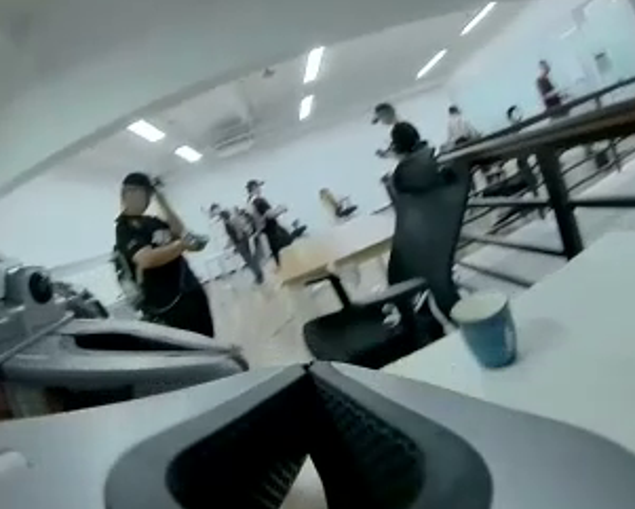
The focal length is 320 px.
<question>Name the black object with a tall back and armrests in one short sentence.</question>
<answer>It is an office chair.</answer>
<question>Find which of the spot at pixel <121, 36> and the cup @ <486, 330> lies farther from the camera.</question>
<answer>The spot at pixel <121, 36></answer>
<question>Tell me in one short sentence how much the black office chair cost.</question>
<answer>I can't tell the chair's price from the photo.</answer>
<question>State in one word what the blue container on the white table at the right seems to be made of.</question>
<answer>Paper</answer>
